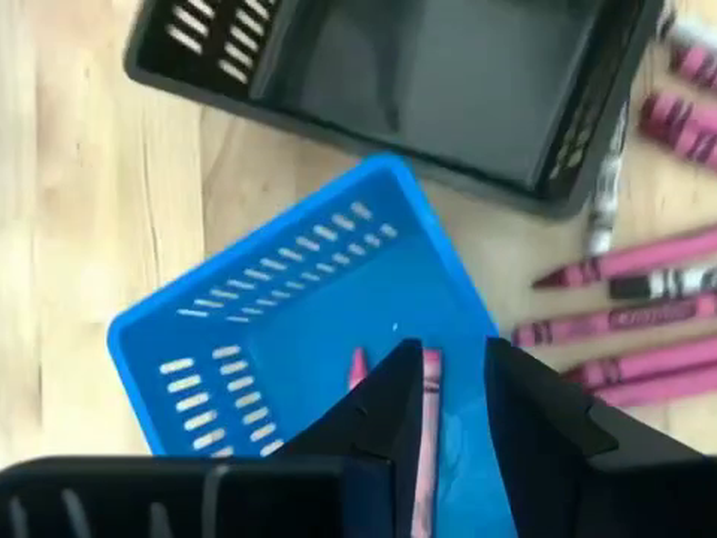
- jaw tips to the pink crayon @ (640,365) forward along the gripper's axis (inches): 1.8
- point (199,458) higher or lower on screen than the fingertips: lower
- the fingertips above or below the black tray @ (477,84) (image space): below
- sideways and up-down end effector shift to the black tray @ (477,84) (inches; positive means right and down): [0.5, -2.3]
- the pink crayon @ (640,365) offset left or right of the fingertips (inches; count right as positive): 2.6
